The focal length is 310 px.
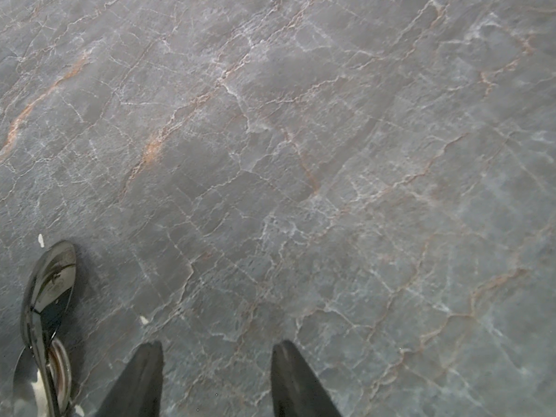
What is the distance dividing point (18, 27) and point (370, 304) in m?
0.329

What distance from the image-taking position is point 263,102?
0.632 ft

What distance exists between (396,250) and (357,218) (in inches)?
0.86

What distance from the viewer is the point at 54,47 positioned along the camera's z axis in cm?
21.2

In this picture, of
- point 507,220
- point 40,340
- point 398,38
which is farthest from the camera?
point 398,38

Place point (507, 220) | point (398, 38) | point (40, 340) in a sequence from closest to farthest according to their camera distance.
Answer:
point (40, 340)
point (507, 220)
point (398, 38)

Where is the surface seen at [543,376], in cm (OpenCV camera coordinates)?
(10.2, 6.1, 15.4)

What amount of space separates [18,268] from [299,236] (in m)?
0.166

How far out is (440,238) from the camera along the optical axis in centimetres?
16.9

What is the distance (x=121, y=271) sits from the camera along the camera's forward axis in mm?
163

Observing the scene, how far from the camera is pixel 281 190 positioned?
0.579ft

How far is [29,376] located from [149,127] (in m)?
0.145

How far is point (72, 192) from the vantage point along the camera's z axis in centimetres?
17.7

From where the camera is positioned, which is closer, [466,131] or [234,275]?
[234,275]

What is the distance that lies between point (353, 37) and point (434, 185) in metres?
0.100

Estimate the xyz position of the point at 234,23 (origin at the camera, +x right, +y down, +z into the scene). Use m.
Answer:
(-0.032, -0.124, 0.212)

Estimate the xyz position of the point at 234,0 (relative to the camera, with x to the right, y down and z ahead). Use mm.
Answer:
(-33, -145, 219)

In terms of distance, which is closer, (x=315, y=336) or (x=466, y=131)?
(x=315, y=336)

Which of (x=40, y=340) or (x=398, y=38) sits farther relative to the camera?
(x=398, y=38)

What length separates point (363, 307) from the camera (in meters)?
0.160

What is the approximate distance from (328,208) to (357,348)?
6.2cm

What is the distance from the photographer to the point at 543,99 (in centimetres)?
19.0

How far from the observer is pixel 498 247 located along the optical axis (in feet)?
0.551
